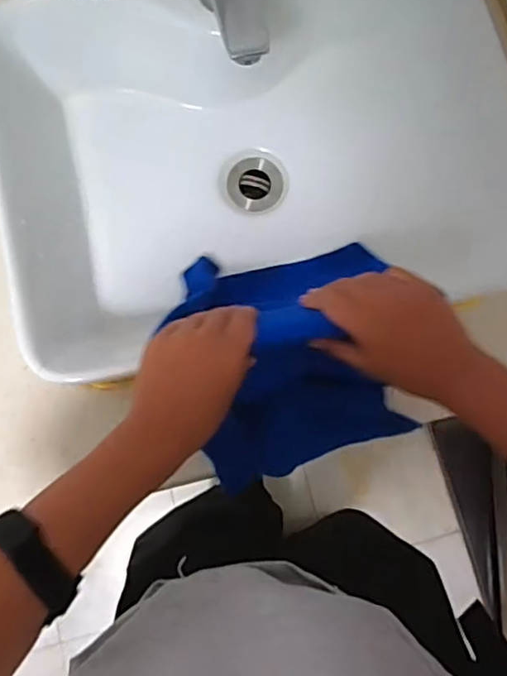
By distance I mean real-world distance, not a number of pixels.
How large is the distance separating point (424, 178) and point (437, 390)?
25.0 cm

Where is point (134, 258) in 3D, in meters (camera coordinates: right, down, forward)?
(-0.125, -0.084, 0.614)

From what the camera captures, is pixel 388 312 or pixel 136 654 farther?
pixel 388 312

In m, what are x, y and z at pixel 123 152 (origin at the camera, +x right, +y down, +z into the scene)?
(-0.135, -0.192, 0.596)

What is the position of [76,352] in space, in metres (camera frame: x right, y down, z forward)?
(-0.160, 0.013, 0.531)

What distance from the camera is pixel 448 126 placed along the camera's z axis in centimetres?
57.7

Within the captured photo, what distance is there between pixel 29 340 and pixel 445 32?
0.481m

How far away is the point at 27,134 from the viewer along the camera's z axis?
531 millimetres

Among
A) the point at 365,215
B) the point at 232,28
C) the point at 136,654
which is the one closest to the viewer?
the point at 136,654

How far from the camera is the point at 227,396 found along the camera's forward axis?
1.525ft

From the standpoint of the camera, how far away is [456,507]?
137.3 centimetres

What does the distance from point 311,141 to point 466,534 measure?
106.2 centimetres

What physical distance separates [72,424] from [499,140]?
1.649 feet

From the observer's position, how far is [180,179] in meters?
0.619

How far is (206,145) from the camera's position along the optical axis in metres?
0.614

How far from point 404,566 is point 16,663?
1.602 feet

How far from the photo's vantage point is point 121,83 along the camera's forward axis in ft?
1.873

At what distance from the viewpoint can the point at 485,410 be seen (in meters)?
0.424

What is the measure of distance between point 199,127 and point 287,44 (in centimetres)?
12.1

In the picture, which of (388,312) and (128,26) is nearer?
(388,312)

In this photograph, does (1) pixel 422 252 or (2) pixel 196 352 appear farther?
(1) pixel 422 252

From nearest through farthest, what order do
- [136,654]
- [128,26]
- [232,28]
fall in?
[136,654], [232,28], [128,26]

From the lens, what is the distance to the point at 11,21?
513 mm
